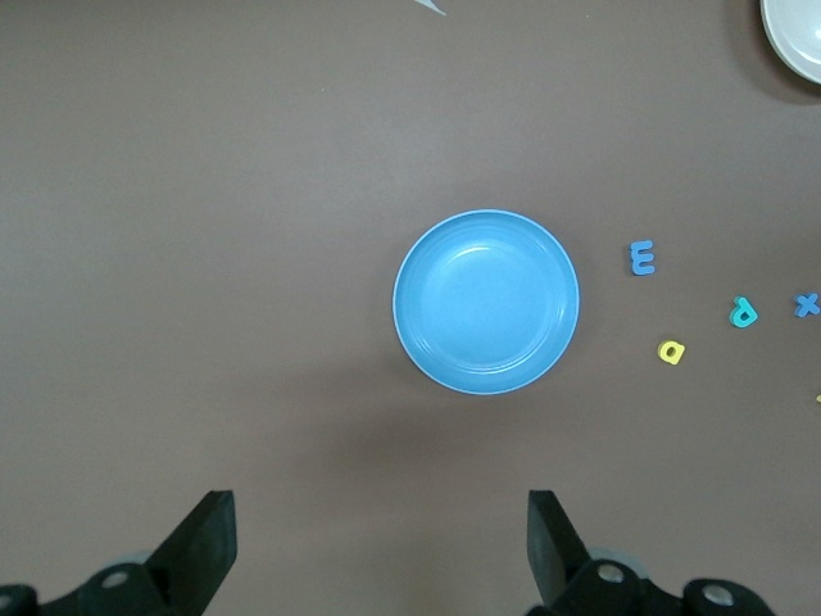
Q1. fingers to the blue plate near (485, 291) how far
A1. 397 mm.

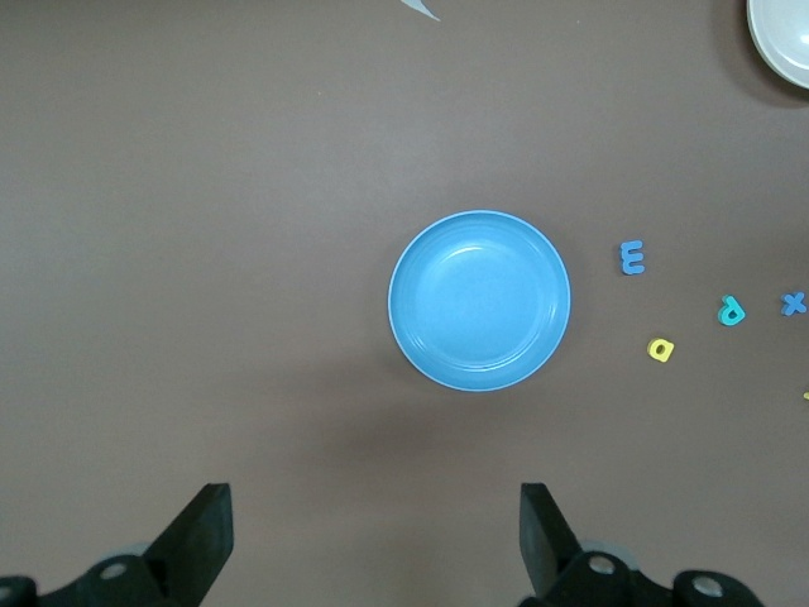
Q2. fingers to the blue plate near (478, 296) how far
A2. 400 mm.

